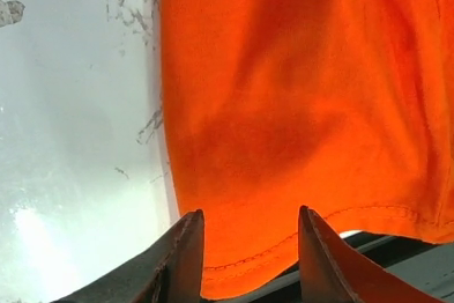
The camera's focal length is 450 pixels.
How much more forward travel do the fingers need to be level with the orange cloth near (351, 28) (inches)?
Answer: 1.7
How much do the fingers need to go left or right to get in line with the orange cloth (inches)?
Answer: right 1.3
